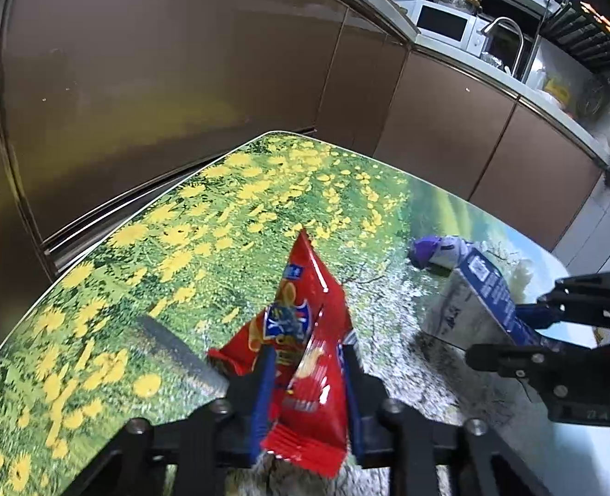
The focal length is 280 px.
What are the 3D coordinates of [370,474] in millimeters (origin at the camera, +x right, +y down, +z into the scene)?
(34, 113, 106)

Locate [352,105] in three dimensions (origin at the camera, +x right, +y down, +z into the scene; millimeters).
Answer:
(128, -397, 709)

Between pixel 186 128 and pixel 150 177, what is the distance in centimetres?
7.5

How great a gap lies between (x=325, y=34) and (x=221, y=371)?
1.833 feet

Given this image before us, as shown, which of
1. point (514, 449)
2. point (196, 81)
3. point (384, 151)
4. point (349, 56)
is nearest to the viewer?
point (514, 449)

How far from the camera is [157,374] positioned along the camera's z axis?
0.126m

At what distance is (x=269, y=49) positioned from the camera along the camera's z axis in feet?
1.139

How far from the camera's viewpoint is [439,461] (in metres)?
0.057

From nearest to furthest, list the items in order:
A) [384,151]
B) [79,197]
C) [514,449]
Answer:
[514,449]
[79,197]
[384,151]

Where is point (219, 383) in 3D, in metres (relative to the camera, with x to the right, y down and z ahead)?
(-0.046, 0.070, 0.132)

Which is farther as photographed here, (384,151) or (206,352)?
(384,151)

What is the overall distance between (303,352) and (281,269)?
10.4 cm

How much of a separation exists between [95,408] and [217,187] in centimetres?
22.6

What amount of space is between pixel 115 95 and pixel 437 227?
378mm

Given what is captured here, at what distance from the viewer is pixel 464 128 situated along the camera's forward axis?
0.893 meters

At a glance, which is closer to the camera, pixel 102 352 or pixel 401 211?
pixel 102 352

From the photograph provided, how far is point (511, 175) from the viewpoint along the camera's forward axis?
0.866 meters

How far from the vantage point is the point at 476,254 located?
15.1 cm

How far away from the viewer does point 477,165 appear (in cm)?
93.2

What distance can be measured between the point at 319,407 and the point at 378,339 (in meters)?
0.101

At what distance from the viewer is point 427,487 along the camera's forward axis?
0.040m

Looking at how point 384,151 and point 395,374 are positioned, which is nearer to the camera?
point 395,374

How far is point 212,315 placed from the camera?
0.537 feet
